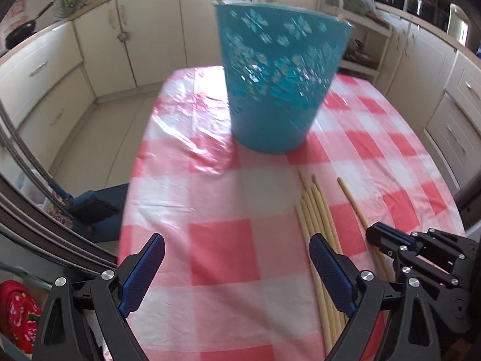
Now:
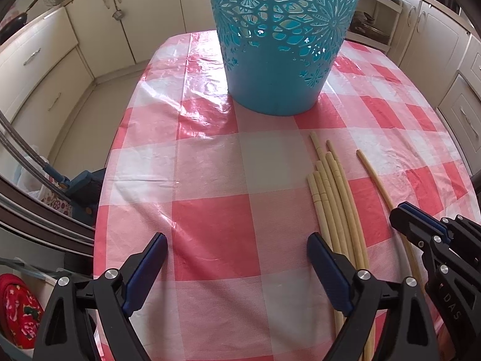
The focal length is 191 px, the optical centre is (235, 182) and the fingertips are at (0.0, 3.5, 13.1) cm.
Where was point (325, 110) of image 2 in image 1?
[312, 146]
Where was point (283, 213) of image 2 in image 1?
[277, 233]
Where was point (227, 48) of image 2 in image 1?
[233, 98]
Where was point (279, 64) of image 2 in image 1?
[275, 115]
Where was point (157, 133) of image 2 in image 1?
[172, 166]
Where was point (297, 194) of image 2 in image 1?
[288, 218]
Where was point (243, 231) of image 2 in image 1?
[246, 247]
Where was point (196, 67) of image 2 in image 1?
[203, 105]
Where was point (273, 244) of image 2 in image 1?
[270, 256]
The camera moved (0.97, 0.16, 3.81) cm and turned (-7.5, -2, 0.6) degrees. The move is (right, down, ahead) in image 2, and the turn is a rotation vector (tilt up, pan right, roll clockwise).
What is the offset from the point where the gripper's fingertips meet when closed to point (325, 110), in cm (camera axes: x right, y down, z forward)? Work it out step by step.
Match in image 1: (312, 146)
Lens distortion: too large to triangulate
Estimated depth ≈ 17.4 cm
Right of the camera ≈ 9.4 cm
Down from the camera ≈ -7.6 cm
Offset = (right, down, depth) - fingertips = (9.4, -7.6, 17.4) - (0.0, 3.5, 13.1) = (9.4, -11.1, 4.3) cm
Would closing now pinch that exact spot? no
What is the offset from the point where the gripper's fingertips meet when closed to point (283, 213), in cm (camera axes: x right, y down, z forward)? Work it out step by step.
Match in image 1: (277, 233)
Lens distortion: small
Without the rotation = (277, 233) rotated by (7.5, 2, -0.6) degrees = (283, 207)
Disparity in y = 207 - 213 = -6 px, too small to triangulate
Estimated depth ≈ 12.6 cm
Right of the camera = (x - centre x) * depth / focal length = (283 - 235) * 12.6 / 191 = 3.2 cm
Down from the camera = (y - centre y) * depth / focal length = (213 - 182) * 12.6 / 191 = 2.0 cm
Offset = (right, down, depth) - fingertips = (3.2, 2.0, 12.6) - (0.0, 3.5, 13.1) = (3.2, -1.5, -0.5) cm
Would closing now pinch that exact spot? maybe
